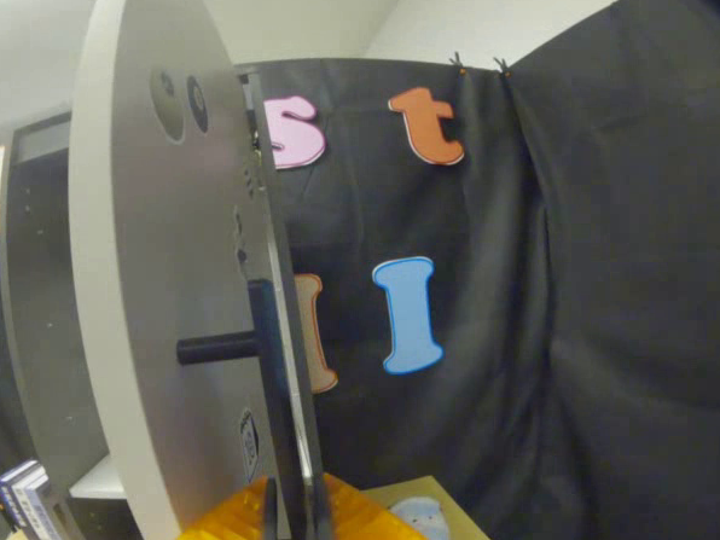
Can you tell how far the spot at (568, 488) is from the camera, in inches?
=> 34.2 inches
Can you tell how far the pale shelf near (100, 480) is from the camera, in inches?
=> 15.3 inches
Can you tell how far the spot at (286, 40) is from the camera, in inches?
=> 76.3 inches
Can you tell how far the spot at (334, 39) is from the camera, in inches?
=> 80.6 inches
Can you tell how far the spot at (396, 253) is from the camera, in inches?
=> 37.3 inches
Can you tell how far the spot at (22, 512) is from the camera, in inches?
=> 16.3 inches
